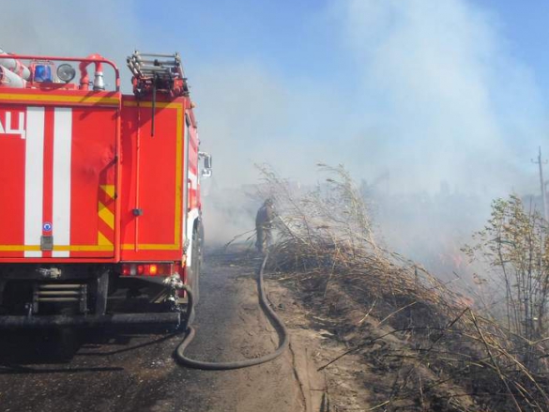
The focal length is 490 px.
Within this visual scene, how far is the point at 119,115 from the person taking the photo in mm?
4976

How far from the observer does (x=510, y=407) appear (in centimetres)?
360

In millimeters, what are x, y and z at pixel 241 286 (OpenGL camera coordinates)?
(-617, -1541, -9573)

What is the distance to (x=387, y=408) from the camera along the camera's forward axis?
3.91m

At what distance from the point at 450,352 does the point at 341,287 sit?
3659mm

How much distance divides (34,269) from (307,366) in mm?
2846

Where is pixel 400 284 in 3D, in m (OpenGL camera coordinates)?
(1.82, -1.14, -7.06)

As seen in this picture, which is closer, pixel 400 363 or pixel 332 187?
pixel 400 363

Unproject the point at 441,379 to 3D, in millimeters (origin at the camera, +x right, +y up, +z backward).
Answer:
(1424, -1478, -4159)

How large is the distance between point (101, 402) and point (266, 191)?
11374 mm

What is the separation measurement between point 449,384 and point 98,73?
4543 mm

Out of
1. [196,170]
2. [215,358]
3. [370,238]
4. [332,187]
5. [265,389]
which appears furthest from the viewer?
[332,187]

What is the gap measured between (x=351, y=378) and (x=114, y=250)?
2582 millimetres

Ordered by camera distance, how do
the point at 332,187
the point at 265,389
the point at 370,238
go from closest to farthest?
the point at 265,389
the point at 370,238
the point at 332,187

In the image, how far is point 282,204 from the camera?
43.4 feet

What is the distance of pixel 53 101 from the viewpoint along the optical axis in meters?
4.88

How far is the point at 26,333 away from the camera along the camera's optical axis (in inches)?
244

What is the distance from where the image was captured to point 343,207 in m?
10.7

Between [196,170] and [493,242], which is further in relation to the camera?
[196,170]

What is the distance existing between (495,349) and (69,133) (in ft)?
14.2

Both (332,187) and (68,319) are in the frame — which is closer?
(68,319)

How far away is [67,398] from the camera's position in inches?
174

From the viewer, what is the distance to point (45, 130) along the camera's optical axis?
490cm
